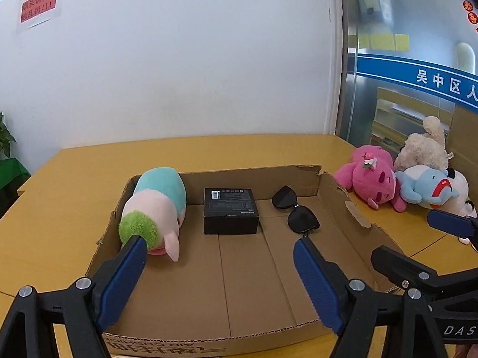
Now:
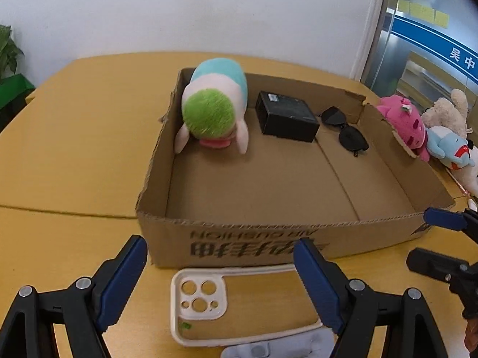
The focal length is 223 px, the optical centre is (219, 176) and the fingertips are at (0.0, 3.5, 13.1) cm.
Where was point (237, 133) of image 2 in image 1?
[165, 246]
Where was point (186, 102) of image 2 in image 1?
[120, 223]
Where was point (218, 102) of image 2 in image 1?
[140, 225]
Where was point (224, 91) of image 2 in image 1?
[147, 212]
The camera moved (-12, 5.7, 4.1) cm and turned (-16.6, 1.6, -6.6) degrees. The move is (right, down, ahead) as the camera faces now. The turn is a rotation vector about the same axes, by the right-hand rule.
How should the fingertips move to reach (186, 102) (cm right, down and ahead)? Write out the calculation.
Match in image 1: (120, 223)
Lens distortion: too large to triangulate
Depth ≈ 26.4 cm
Right of the camera ≈ -4.1 cm
Down from the camera ≈ -9.2 cm
Offset = (right, down, depth) - fingertips = (-4.1, -9.2, 26.4) - (0.0, 3.5, 13.1) = (-4.1, -12.7, 13.3) cm
Between the fingers? no
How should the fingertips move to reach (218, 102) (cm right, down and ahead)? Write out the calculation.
Match in image 1: (140, 225)
Lens distortion: too large to triangulate
Depth ≈ 25.2 cm
Right of the camera ≈ -0.2 cm
Down from the camera ≈ -8.7 cm
Offset = (right, down, depth) - fingertips = (-0.2, -8.7, 25.2) - (0.0, 3.5, 13.1) = (-0.2, -12.2, 12.1) cm
Between the fingers? no
